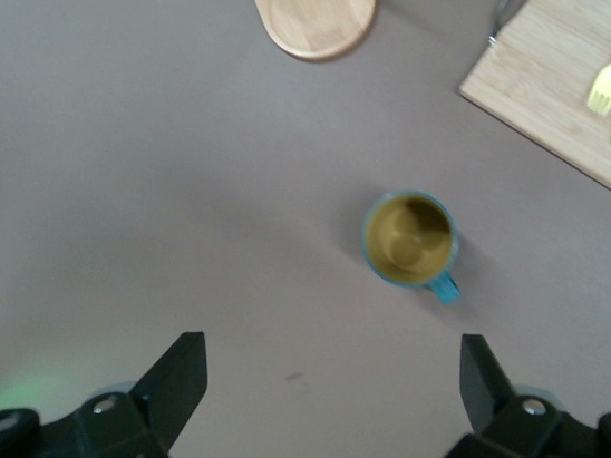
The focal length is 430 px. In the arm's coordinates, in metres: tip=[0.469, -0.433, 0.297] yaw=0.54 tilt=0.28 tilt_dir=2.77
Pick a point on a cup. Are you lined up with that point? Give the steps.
Cup: pixel (409, 240)
Going straight down, the gripper lands at: (402, 289)
Error right in the picture ~ 0.012 m
Error up in the picture ~ 0.052 m
Picture right, in the arm's axes = (cos(yaw), sin(yaw)) = (cos(0.54), sin(0.54)) = (0.858, 0.514)
Picture up, in the arm's axes = (-sin(yaw), cos(yaw)) = (-0.514, 0.858)
Move = error right * picture right + error up * picture up = 0.012 * (0.858, 0.514) + 0.052 * (-0.514, 0.858) = (-0.016, 0.051) m
New position = tip + move = (0.469, -0.433) + (-0.016, 0.051) = (0.453, -0.382) m
Distance to move = sqrt((-0.016)**2 + 0.051**2) = 0.053 m
Lined up (within 0.02 m)? 0.053 >= 0.02, so no
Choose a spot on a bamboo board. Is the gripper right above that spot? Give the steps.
Bamboo board: pixel (531, 79)
Going straight down, the gripper lands at: (402, 289)
Error right in the picture ~ 0.142 m
Error up in the picture ~ 0.215 m
Picture right, in the arm's axes = (cos(yaw), sin(yaw)) = (cos(0.54), sin(0.54)) = (0.858, 0.514)
Picture up, in the arm's axes = (-sin(yaw), cos(yaw)) = (-0.514, 0.858)
Move = error right * picture right + error up * picture up = 0.142 * (0.858, 0.514) + 0.215 * (-0.514, 0.858) = (0.011, 0.257) m
New position = tip + move = (0.469, -0.433) + (0.011, 0.257) = (0.480, -0.176) m
Distance to move = sqrt(0.011**2 + 0.257**2) = 0.257 m
Lined up (within 0.02 m)? 0.257 >= 0.02, so no
